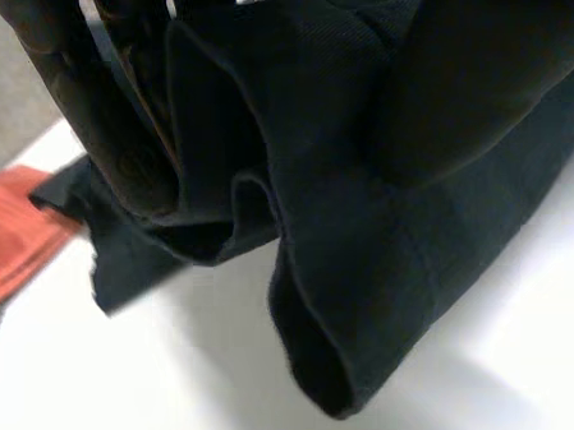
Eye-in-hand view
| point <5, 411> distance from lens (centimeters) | 28.5 |
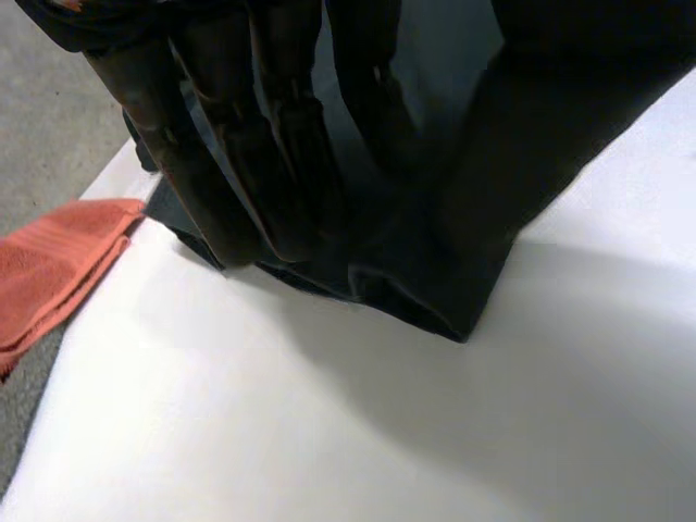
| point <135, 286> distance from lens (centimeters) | 28.0 |
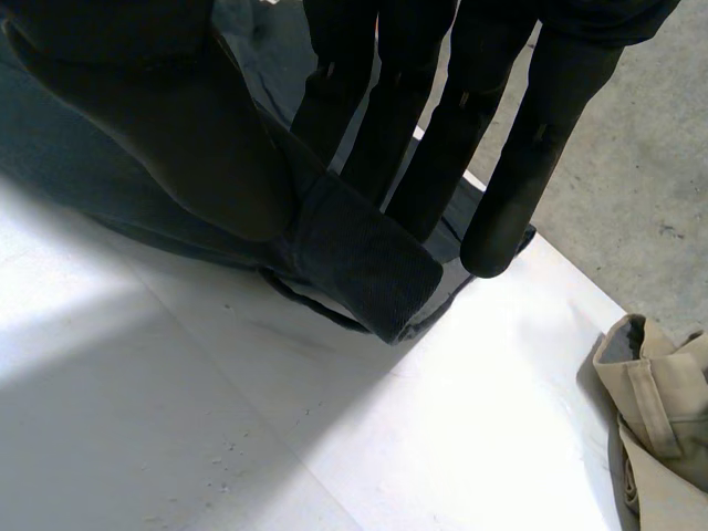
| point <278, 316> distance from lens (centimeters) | 18.3 |
